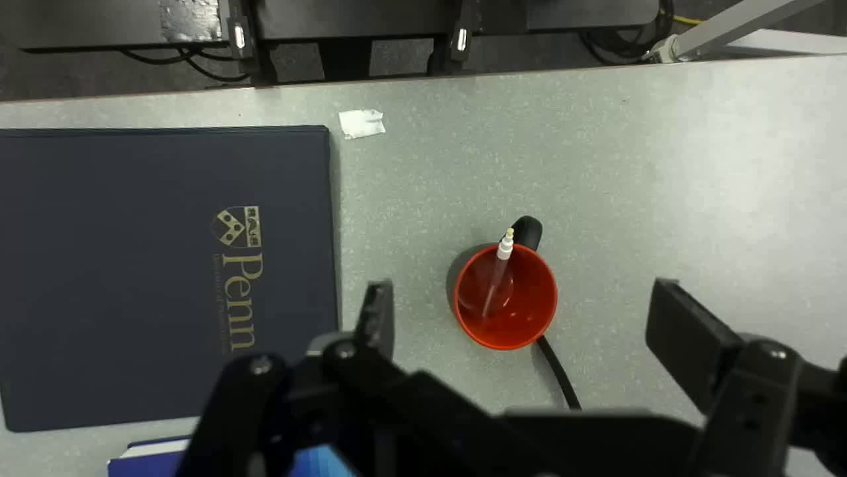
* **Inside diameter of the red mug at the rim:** 3.5 inches
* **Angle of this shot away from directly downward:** 8 degrees
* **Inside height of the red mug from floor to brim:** 2.3 inches
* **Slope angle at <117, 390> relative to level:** 5 degrees
